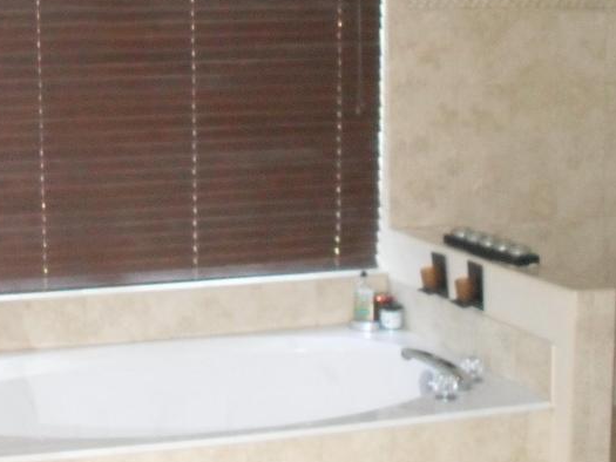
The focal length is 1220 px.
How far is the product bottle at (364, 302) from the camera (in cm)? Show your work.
Edges: (364, 270), (364, 327)
Real span ≈ 19.9 cm
Span in the image = 327 - 270 = 57 px
Depth = focal length · real span / span in the image = 1220 · 19.9 / 57 = 425.9 cm
